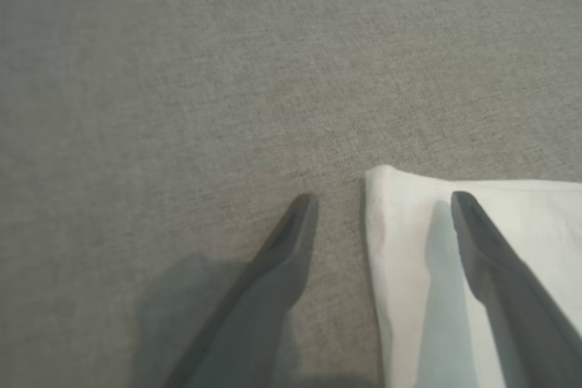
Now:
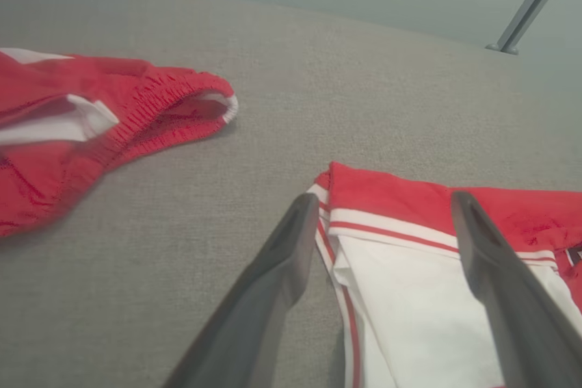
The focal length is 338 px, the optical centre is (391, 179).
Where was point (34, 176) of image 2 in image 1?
out of view
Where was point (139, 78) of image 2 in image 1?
out of view
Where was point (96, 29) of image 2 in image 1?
out of view
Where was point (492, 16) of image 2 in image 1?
out of view
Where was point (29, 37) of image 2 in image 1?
out of view
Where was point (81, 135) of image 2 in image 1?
out of view
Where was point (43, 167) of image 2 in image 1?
out of view
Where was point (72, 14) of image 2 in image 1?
out of view
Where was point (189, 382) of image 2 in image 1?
on the gripper
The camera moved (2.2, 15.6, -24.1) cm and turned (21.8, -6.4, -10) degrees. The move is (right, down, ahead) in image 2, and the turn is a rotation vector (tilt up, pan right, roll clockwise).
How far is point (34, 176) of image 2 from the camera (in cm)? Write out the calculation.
Same point in image 1: out of view, so can't triangulate
Depth ≈ 15.5 cm
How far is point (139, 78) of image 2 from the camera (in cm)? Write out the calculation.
Same point in image 1: out of view, so can't triangulate
Depth ≈ 21.0 cm
